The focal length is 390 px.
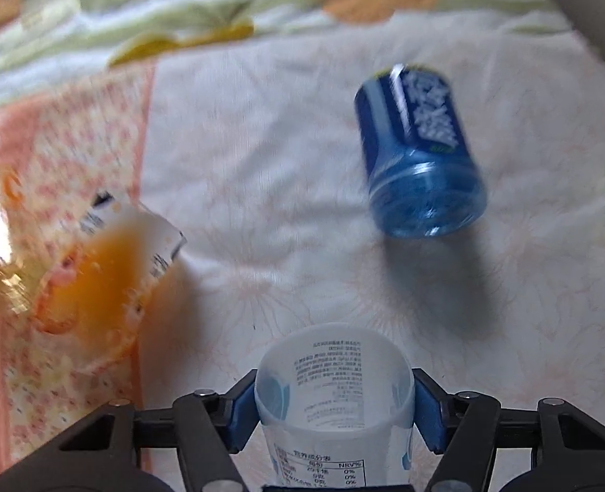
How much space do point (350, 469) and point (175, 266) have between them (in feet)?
0.513

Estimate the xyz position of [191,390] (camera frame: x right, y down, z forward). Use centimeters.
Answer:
(-6.1, 7.6, 19.5)

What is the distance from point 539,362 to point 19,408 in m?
0.336

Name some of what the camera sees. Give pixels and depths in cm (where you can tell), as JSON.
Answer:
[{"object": "printed nutrition label", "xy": [334, 400]}, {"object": "pale floral cloth", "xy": [292, 189], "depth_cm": 23.8}, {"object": "orange-printed clear cup", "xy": [105, 278]}]

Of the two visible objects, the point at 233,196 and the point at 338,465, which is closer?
the point at 338,465

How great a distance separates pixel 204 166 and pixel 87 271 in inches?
4.36

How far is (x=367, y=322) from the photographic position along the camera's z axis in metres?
0.209

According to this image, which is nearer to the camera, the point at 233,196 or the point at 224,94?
the point at 233,196

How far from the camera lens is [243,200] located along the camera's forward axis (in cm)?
23.5

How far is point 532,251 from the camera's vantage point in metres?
0.227

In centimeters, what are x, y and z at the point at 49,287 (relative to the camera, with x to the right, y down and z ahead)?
(-12.1, 1.6, 15.6)

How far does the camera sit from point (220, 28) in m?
0.573

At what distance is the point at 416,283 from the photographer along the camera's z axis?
218 mm

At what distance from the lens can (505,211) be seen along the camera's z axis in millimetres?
238

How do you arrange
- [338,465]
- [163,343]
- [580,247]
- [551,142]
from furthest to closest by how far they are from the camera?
[551,142]
[580,247]
[163,343]
[338,465]

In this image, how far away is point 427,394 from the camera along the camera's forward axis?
109mm

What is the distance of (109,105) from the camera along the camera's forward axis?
269 millimetres

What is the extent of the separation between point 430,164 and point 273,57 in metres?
0.176
